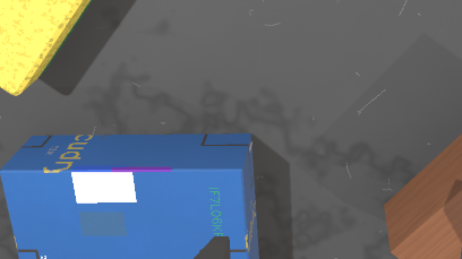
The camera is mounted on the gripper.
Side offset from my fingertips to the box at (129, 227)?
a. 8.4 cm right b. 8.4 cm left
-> b. 8.4 cm left
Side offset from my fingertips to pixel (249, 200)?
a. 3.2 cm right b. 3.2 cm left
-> b. 3.2 cm left
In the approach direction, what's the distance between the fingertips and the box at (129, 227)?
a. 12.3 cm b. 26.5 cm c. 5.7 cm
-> a. 12.3 cm
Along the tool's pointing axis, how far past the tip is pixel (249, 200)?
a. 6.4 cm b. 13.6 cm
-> b. 13.6 cm
